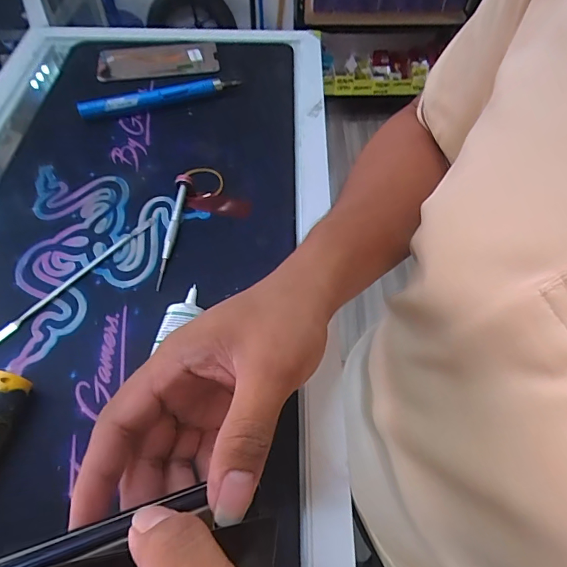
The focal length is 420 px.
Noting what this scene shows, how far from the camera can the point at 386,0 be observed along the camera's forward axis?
195.0 cm

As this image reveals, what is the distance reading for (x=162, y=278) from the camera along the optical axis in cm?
35.7

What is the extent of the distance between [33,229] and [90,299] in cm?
10.2

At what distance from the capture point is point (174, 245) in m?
0.372

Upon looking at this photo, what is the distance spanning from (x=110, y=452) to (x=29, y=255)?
24.8 cm

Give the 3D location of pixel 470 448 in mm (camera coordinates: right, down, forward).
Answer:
(94, 84, 212)

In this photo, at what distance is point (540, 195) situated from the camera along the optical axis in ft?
0.570

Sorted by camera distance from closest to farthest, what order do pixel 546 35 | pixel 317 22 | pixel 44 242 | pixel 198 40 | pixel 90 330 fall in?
pixel 546 35 < pixel 90 330 < pixel 44 242 < pixel 198 40 < pixel 317 22

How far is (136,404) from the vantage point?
0.193 metres

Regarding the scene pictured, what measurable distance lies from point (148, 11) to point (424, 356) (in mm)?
2572

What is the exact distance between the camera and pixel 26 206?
399 millimetres

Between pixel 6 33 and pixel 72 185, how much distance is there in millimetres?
995

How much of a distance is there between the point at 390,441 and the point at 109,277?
0.842 feet

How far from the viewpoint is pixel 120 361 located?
0.316m

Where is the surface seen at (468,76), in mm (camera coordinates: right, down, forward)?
(122, -136, 282)

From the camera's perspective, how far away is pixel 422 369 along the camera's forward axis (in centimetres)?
25.5

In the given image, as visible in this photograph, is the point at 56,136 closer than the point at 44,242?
No

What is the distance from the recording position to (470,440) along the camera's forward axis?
211 millimetres

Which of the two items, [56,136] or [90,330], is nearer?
[90,330]

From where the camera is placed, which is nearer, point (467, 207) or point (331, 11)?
point (467, 207)

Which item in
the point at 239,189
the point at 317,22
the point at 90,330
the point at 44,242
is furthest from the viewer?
the point at 317,22

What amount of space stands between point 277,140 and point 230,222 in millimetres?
125

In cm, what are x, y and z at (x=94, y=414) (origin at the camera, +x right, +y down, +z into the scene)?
(-13.2, 9.2, 29.1)
